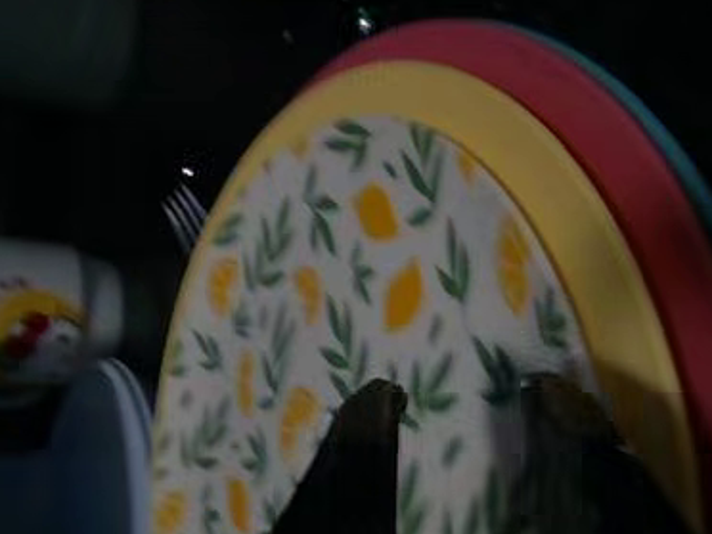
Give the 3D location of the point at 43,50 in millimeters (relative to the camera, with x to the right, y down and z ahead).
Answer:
(-176, -122, 457)

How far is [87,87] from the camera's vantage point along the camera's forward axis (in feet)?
1.56

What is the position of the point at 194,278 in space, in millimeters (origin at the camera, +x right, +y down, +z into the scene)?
(-50, 4, 249)

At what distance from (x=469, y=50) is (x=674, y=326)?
0.07 m

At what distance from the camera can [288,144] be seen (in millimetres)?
210

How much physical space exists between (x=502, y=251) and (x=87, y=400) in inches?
12.11

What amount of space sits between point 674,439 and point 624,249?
28mm

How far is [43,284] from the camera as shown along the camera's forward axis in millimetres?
424

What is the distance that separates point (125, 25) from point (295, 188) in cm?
32.2

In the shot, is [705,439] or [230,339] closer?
[705,439]

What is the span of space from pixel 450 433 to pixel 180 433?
129 mm

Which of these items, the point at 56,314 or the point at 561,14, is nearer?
the point at 561,14

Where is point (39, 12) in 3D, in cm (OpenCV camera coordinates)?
(-17.6, -14.2, 45.4)

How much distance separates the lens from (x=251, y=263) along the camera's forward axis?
227mm

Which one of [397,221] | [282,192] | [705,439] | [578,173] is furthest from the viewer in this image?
[282,192]

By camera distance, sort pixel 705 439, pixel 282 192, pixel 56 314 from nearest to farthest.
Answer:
1. pixel 705 439
2. pixel 282 192
3. pixel 56 314

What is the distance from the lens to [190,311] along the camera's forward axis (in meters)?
0.25

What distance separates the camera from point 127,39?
48.0cm

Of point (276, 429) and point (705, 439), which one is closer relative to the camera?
point (705, 439)

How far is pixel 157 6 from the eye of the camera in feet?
1.47

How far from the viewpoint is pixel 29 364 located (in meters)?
0.41

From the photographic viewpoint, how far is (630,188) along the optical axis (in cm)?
11.2
